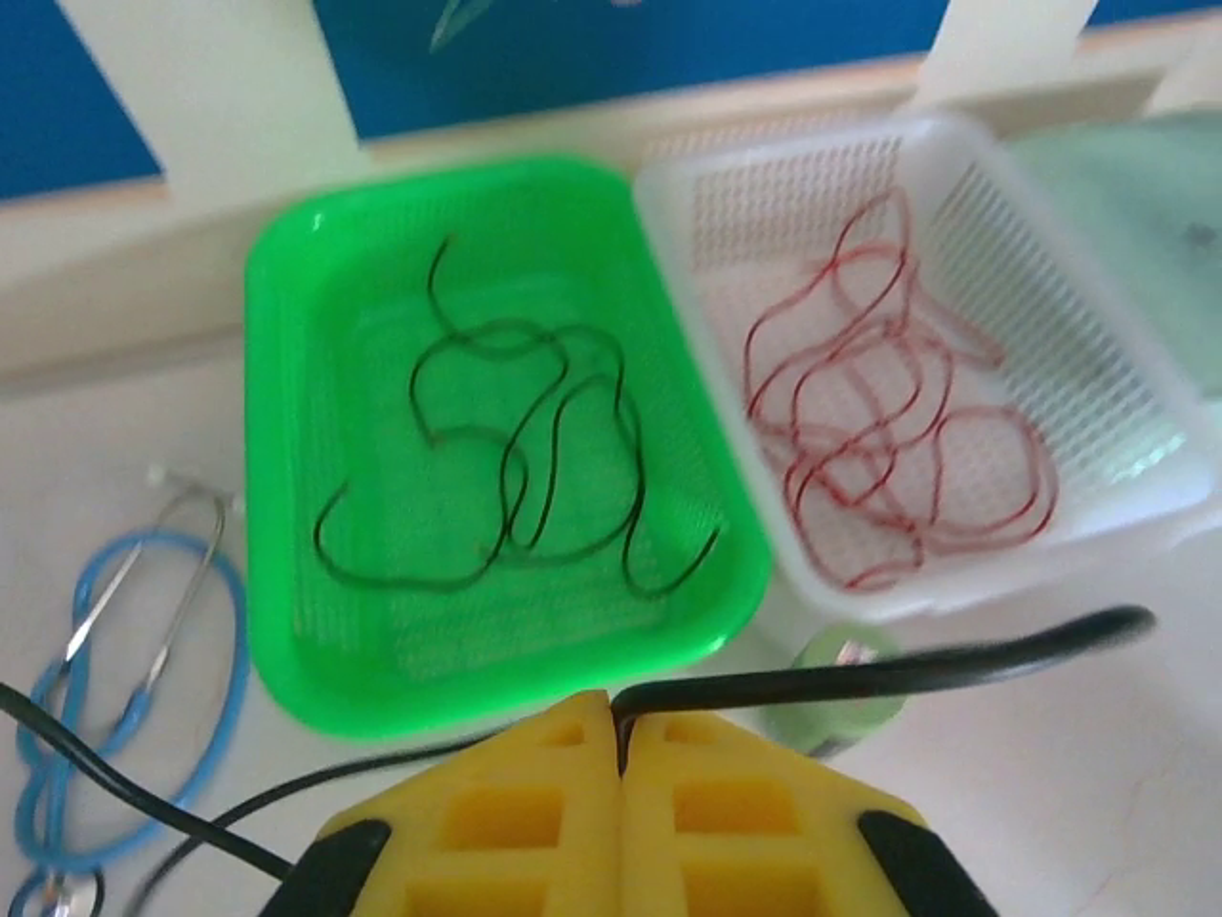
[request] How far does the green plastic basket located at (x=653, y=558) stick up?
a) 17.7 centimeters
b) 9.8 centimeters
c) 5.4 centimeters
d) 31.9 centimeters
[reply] b) 9.8 centimeters
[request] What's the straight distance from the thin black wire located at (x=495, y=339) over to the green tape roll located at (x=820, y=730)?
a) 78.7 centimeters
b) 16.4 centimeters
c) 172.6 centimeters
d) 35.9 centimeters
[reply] d) 35.9 centimeters
